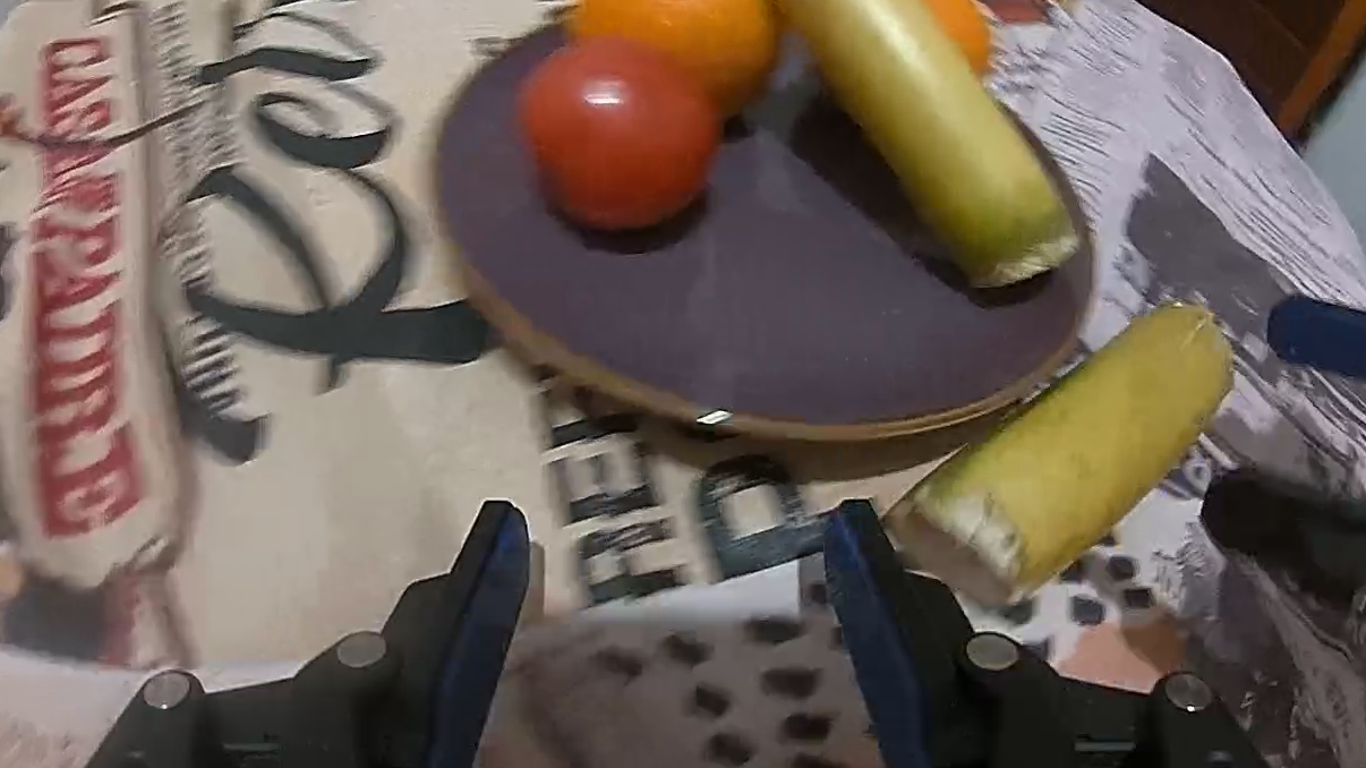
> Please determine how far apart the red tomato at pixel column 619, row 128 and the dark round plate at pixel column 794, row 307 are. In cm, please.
6.2 centimeters.
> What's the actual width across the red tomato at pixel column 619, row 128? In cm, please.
5.0 centimeters.
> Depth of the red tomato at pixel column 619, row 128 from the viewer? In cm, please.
15.4 centimeters.
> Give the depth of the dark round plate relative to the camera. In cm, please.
17.4 centimeters.
